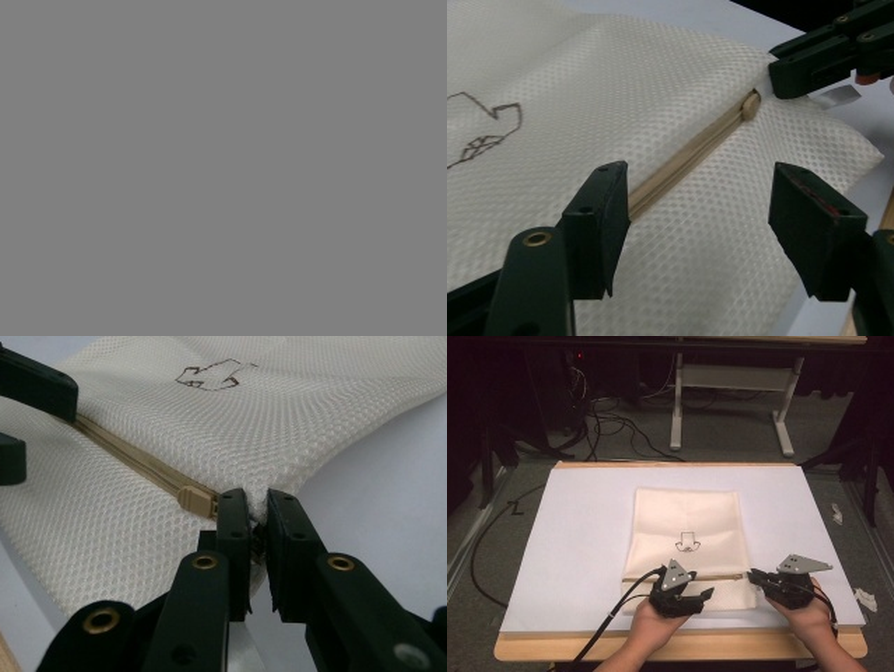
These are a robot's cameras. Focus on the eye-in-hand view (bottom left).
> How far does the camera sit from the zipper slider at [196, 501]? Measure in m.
0.111
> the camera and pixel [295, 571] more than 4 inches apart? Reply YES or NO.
NO
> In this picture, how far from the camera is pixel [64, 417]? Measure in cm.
18.0
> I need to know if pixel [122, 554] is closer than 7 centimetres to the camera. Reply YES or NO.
NO
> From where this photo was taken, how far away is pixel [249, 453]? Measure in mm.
124
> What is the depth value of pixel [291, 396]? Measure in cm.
19.1
